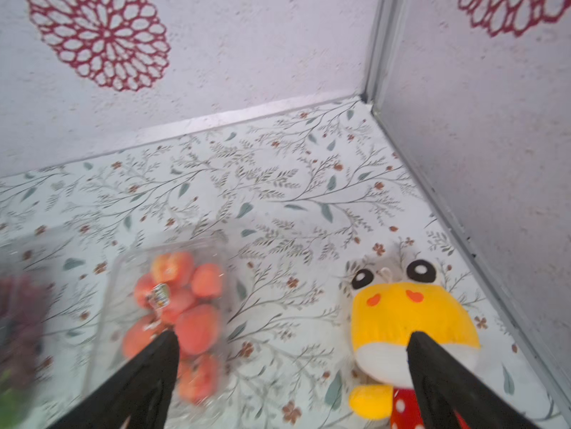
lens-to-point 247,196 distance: 40.4 cm
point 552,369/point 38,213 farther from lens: point 38,213
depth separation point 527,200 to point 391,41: 15.4 cm
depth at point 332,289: 31.3 cm
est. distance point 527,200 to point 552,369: 17.4 cm
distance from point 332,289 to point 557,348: 24.9 cm
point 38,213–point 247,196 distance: 35.8 cm
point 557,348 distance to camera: 25.5 cm
